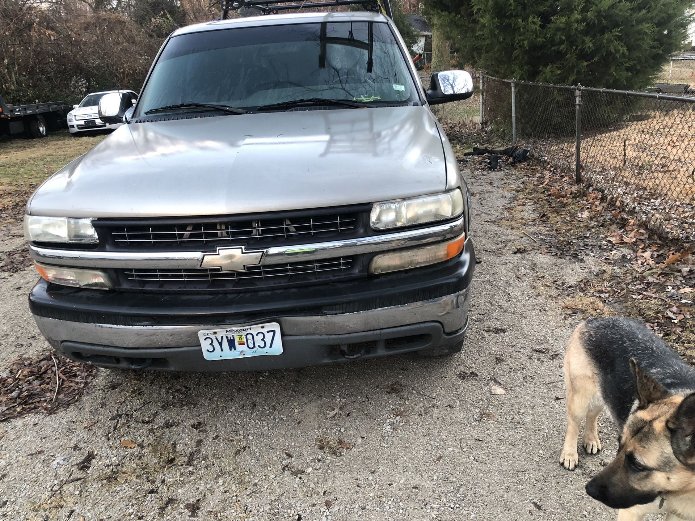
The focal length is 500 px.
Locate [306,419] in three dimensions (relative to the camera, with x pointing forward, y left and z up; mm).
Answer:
(2779, 230, -883)

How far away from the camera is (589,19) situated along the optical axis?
820cm

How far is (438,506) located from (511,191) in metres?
5.48

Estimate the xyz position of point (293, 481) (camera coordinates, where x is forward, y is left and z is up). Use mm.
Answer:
(2383, 259, -1051)

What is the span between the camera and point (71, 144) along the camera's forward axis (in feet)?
52.0

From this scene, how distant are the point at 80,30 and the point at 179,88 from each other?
2115 centimetres

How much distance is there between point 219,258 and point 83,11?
25321 millimetres

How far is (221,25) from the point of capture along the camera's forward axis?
4.12m

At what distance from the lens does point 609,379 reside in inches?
84.0

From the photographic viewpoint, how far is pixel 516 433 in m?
2.57

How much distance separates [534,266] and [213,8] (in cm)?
2636

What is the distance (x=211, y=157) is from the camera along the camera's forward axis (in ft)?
8.75

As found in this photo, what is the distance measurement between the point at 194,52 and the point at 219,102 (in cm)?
66

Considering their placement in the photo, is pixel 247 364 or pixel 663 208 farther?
pixel 663 208

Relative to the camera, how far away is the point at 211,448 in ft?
8.60

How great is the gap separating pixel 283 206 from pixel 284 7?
17.5 ft

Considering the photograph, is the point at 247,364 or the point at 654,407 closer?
the point at 654,407

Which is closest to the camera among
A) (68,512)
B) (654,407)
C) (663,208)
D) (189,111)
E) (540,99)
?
(654,407)

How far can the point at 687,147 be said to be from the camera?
21.9ft

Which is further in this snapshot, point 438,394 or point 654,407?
point 438,394

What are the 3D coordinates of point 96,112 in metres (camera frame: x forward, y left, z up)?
(16.84, 8.45, 4.98)

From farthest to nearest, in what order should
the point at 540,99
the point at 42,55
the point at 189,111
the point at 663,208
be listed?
1. the point at 42,55
2. the point at 540,99
3. the point at 663,208
4. the point at 189,111

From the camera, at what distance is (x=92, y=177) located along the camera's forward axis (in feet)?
8.77
